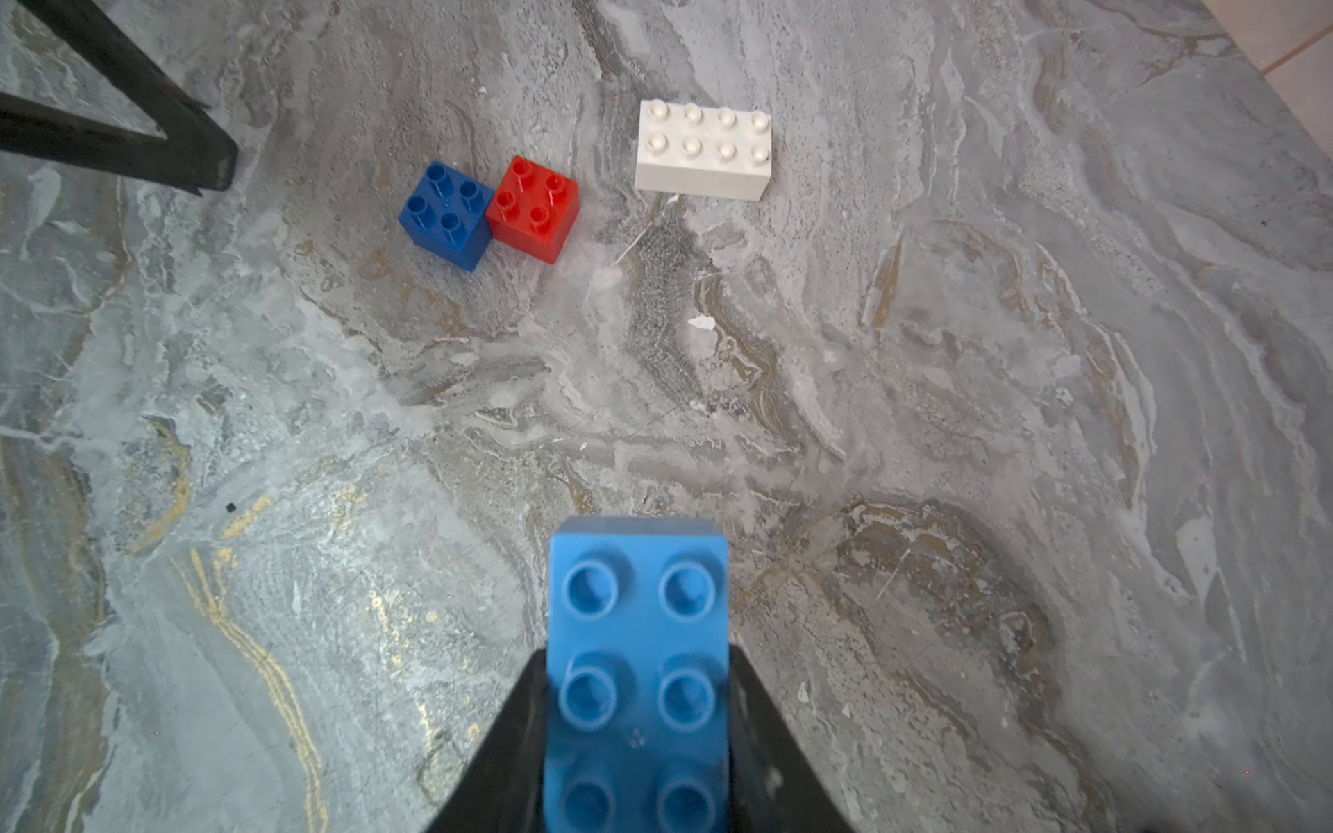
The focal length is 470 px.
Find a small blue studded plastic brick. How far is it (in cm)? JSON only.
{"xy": [636, 646], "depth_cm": 8.1}
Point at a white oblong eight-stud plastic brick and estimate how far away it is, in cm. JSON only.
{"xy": [705, 148], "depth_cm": 21.9}
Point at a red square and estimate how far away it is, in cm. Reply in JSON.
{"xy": [534, 206], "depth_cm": 20.5}
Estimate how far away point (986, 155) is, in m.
0.251
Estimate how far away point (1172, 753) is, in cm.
20.3
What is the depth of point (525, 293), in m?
0.221
